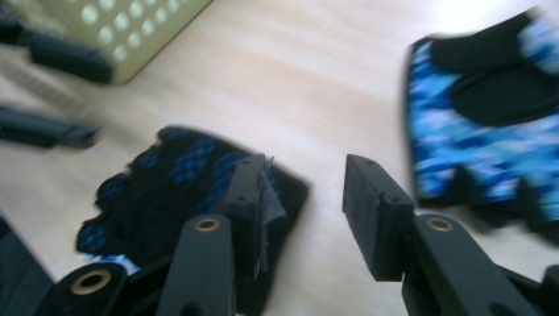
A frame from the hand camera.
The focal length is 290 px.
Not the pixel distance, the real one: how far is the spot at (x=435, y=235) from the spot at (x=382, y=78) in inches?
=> 5.6 inches.
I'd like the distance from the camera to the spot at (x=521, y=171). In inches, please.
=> 5.2 inches.
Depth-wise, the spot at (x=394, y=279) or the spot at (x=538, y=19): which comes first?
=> The spot at (x=394, y=279).
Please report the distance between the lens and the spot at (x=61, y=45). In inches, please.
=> 5.7 inches.
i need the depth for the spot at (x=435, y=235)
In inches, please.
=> 2.5 inches.
